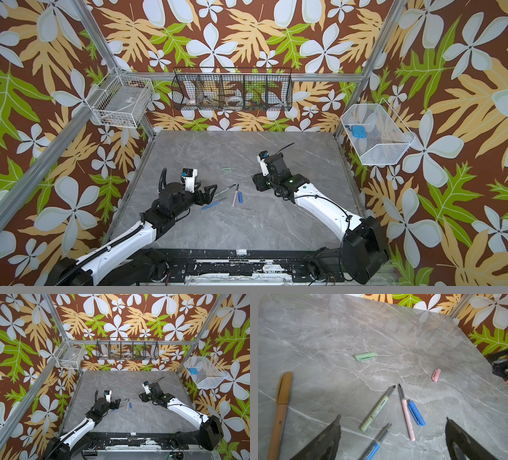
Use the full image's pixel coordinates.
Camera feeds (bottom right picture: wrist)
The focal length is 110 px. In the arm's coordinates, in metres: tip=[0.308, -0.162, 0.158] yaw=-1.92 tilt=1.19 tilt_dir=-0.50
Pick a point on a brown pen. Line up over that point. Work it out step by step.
Brown pen: at (280, 415)
Spot straight below the gripper: (362, 447)
Gap right in the picture: about -0.136 m
Gap up in the picture: about 0.035 m
Picture right, in the arm's axes = (cos(yaw), sin(yaw)) = (cos(-1.92), sin(-1.92)) = (-0.342, -0.940)
Picture up, in the arm's axes = (-sin(yaw), cos(yaw)) = (0.940, -0.342)
Move = gap right * picture right + gap up * picture up = -0.136 * (-0.342, -0.940) + 0.035 * (0.940, -0.342) = (0.079, 0.116) m
New position = tip + move = (0.308, -0.162) + (0.079, 0.116) = (0.387, -0.046) m
Length of the move = sqrt(0.079^2 + 0.116^2) = 0.140 m
Lined up before the move (within 0.02 m)? 0.140 >= 0.02, so no
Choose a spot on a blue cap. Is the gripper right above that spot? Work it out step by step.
Blue cap: at (416, 413)
Spot straight below the gripper: (362, 447)
Gap right in the picture: about 0.116 m
Gap up in the picture: about 0.064 m
Picture right, in the arm's axes = (cos(yaw), sin(yaw)) = (cos(-1.92), sin(-1.92)) = (-0.342, -0.940)
Picture up, in the arm's axes = (-sin(yaw), cos(yaw)) = (0.940, -0.342)
Move = gap right * picture right + gap up * picture up = 0.116 * (-0.342, -0.940) + 0.064 * (0.940, -0.342) = (0.020, -0.131) m
New position = tip + move = (0.308, -0.162) + (0.020, -0.131) = (0.328, -0.293) m
Length of the move = sqrt(0.020^2 + (-0.131)^2) = 0.133 m
Lined up (within 0.02 m)? 0.133 >= 0.02, so no
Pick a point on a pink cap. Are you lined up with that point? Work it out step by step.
Pink cap: at (436, 375)
Spot straight below the gripper: (362, 447)
Gap right in the picture: about 0.205 m
Gap up in the picture: about 0.182 m
Picture right, in the arm's axes = (cos(yaw), sin(yaw)) = (cos(-1.92), sin(-1.92)) = (-0.342, -0.940)
Picture up, in the arm's axes = (-sin(yaw), cos(yaw)) = (0.940, -0.342)
Move = gap right * picture right + gap up * picture up = 0.205 * (-0.342, -0.940) + 0.182 * (0.940, -0.342) = (0.101, -0.255) m
New position = tip + move = (0.308, -0.162) + (0.101, -0.255) = (0.409, -0.417) m
Length of the move = sqrt(0.101^2 + (-0.255)^2) = 0.274 m
Lined up (within 0.02 m)? 0.274 >= 0.02, so no
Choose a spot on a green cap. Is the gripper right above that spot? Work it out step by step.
Green cap: at (365, 356)
Spot straight below the gripper: (362, 447)
Gap right in the picture: about -0.025 m (as if seen from straight overhead; perspective puts the point's pixel right of the landing spot)
Gap up in the picture: about 0.189 m
Picture right, in the arm's axes = (cos(yaw), sin(yaw)) = (cos(-1.92), sin(-1.92)) = (-0.342, -0.940)
Picture up, in the arm's axes = (-sin(yaw), cos(yaw)) = (0.940, -0.342)
Move = gap right * picture right + gap up * picture up = -0.025 * (-0.342, -0.940) + 0.189 * (0.940, -0.342) = (0.186, -0.041) m
New position = tip + move = (0.308, -0.162) + (0.186, -0.041) = (0.494, -0.203) m
Length of the move = sqrt(0.186^2 + (-0.041)^2) = 0.190 m
Lined up (within 0.02 m)? 0.190 >= 0.02, so no
